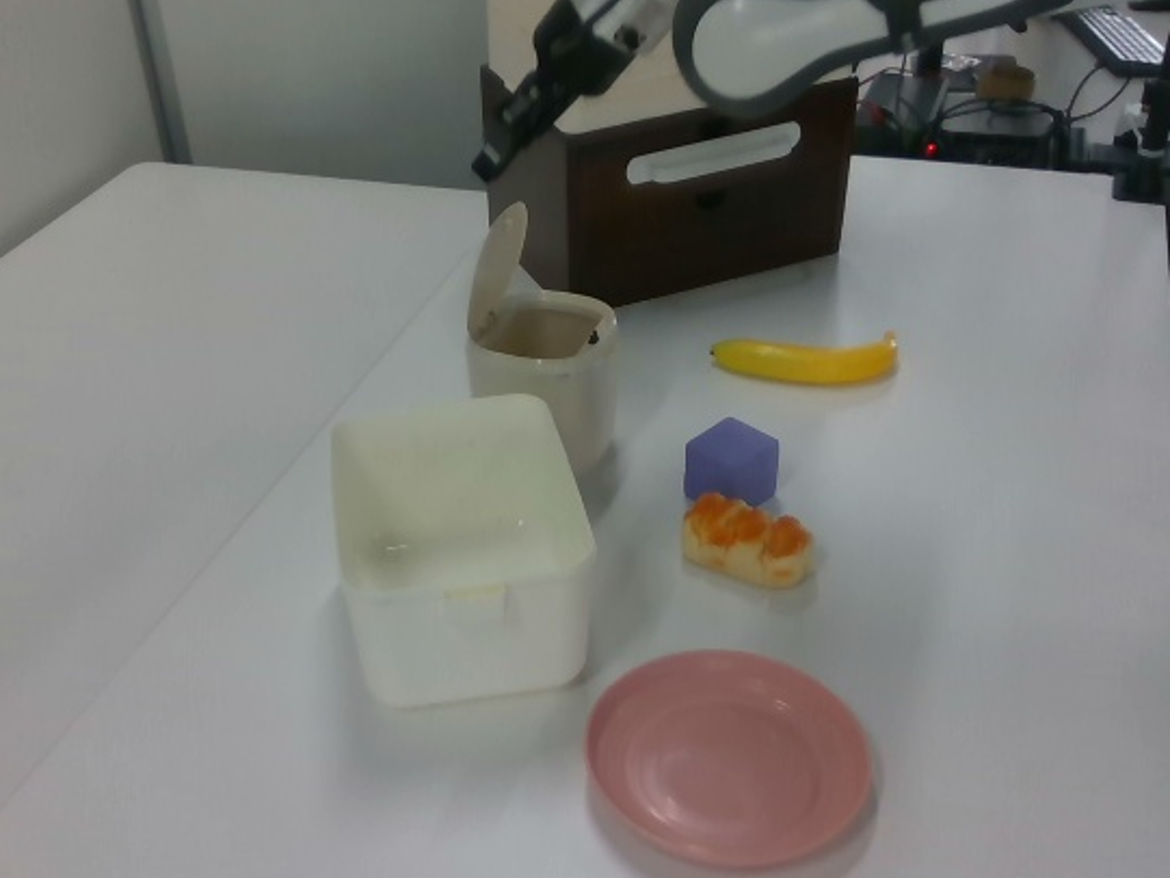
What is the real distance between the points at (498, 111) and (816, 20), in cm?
27.8
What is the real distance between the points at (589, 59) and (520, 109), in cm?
6.7
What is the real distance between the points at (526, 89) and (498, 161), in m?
0.090
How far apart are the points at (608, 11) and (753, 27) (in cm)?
15.4
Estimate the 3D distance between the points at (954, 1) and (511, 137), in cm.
35.6
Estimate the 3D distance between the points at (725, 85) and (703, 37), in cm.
3.4
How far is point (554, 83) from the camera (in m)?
1.025
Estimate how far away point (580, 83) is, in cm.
102.1
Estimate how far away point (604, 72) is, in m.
1.015
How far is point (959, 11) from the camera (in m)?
0.815
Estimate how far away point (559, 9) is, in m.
1.006
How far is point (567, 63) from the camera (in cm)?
101.2
